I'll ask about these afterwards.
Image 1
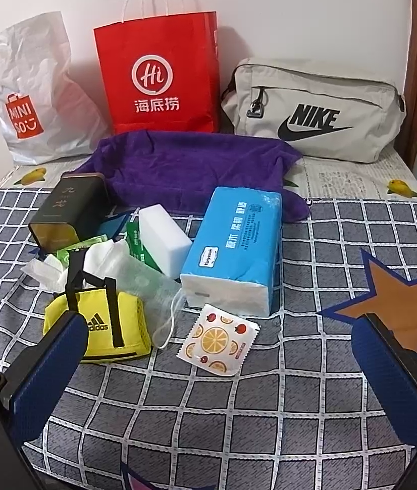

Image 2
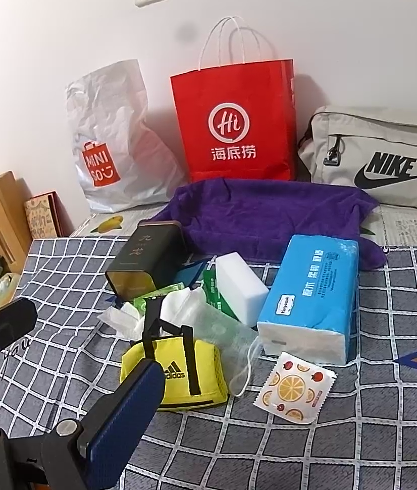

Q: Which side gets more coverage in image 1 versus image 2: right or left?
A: Right
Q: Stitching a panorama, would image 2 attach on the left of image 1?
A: Yes
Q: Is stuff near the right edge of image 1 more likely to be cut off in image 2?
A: Yes
